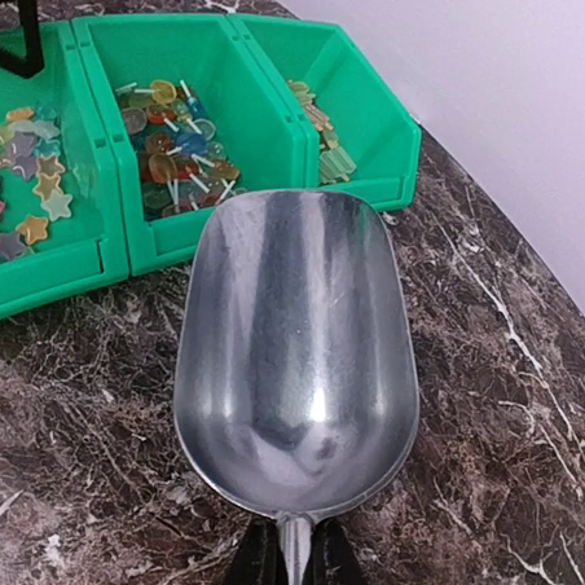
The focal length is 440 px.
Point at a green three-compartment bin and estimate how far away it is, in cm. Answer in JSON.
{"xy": [236, 58], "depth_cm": 28.3}
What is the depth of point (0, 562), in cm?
17.4
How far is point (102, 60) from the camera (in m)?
0.26
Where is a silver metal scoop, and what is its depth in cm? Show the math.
Position in the image: (297, 394)
Endpoints: (175, 405), (418, 405)
Apparent size = 418 - 175 = 243 px
Physical size ~ 5.7 cm
Depth = focal length * physical size / apparent size = 440 * 5.7 / 243 = 10.3 cm
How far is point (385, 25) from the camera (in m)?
0.46
